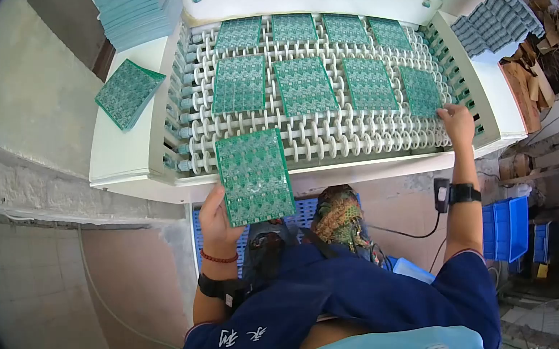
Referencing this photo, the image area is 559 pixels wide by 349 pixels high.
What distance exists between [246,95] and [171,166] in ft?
0.651

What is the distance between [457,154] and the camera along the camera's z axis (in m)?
0.340

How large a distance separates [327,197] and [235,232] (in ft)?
1.661

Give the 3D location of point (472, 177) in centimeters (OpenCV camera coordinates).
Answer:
(37.5, 0.5, 31.3)

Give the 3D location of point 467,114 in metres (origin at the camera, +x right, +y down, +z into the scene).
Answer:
(0.389, -0.128, 0.329)

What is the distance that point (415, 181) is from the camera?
1.308m

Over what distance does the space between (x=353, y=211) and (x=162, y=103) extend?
0.599 m

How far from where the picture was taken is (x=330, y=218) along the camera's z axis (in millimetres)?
659

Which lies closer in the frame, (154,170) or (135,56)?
(154,170)

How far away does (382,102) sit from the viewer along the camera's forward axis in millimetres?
415

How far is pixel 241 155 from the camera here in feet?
1.141

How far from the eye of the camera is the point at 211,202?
1.070 ft

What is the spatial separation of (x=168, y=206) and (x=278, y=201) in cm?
97.6

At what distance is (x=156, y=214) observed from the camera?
96.8 centimetres

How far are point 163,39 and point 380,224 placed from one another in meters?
1.408

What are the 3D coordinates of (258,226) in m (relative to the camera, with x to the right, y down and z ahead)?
(-0.070, 0.174, 0.727)

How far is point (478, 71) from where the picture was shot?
33.9 cm

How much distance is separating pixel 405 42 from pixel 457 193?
419 mm

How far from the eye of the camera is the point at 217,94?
0.421m
